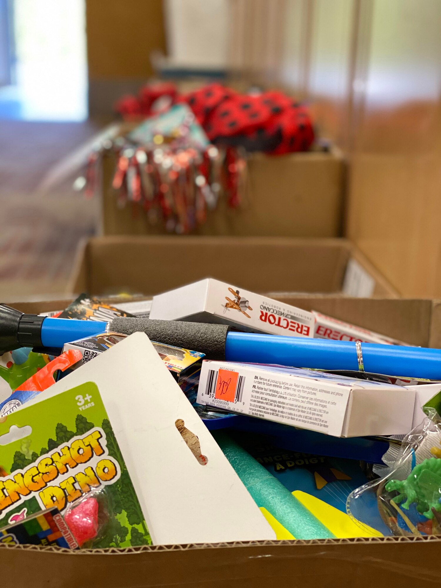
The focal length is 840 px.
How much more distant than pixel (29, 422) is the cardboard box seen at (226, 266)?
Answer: The cardboard box seen at (226, 266) sits 0.743 m further back.
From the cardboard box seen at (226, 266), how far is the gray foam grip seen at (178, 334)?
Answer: Roughly 0.678 m.
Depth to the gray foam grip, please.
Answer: Roughly 0.673 m.
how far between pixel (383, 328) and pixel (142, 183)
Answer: About 0.658 m apart.
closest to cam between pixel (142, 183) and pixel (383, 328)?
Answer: Pixel (383, 328) is closest.
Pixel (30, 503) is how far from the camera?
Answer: Pixel (30, 503) sits about 0.593 m away.
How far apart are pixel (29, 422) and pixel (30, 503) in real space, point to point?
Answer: Roughly 0.057 m in a straight line.
